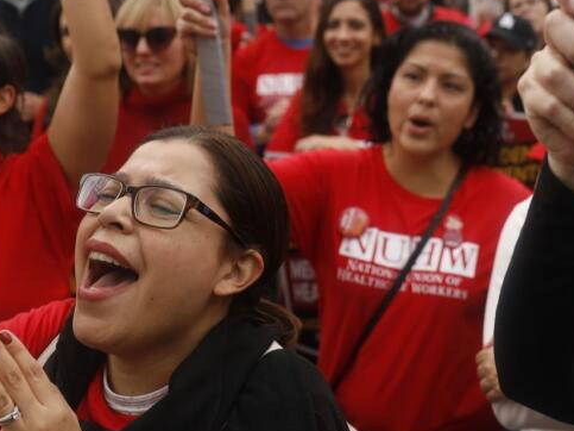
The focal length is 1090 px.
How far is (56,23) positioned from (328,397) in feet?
11.5

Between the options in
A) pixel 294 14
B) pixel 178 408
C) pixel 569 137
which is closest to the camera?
pixel 569 137

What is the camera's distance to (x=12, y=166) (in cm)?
314

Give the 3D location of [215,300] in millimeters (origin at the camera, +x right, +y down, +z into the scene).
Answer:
(-139, 168, 2203)

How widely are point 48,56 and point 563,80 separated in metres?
3.92

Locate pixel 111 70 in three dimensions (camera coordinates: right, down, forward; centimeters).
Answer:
(-46, -38, 296)

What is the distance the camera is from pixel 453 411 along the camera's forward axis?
308 cm

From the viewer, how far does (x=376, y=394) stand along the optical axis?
310cm

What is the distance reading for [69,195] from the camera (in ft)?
10.0

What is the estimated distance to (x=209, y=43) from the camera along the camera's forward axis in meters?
3.08

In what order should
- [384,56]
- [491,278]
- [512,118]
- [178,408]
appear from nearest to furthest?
[178,408] → [491,278] → [384,56] → [512,118]

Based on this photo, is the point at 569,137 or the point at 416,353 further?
the point at 416,353

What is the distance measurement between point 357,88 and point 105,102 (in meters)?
2.22

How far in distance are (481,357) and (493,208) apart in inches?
29.8

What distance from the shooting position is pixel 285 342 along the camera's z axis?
2295mm

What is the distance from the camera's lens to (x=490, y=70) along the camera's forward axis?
351 cm

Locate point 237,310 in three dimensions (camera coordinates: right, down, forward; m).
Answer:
(-0.10, 0.19, 2.25)

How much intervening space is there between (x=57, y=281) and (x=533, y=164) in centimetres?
213

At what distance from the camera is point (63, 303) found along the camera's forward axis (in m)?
2.44

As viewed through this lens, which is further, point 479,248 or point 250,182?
point 479,248

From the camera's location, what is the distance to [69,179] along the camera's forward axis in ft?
10.1

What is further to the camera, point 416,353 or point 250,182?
point 416,353

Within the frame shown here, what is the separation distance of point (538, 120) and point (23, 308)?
1.88 metres
